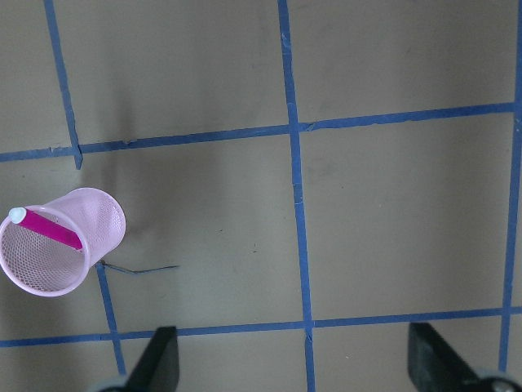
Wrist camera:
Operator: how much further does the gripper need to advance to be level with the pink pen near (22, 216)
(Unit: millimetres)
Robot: 169 mm.
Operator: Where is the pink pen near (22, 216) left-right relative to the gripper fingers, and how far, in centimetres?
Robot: Left: 22.0 cm.
